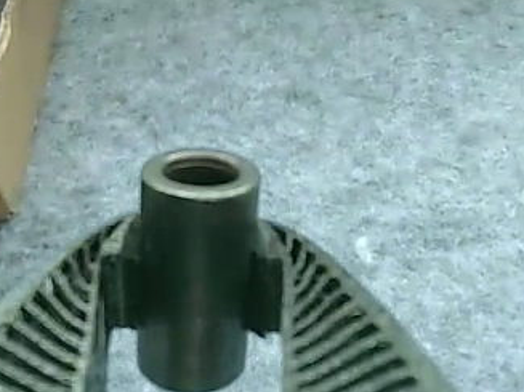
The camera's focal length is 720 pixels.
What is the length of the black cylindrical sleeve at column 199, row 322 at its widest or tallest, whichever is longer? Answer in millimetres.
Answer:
Probably 37 millimetres.
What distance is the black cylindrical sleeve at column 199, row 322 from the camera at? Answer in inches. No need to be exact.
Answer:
4 inches from the camera.
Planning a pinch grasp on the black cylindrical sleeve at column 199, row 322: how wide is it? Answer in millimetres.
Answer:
Looks like 16 millimetres.
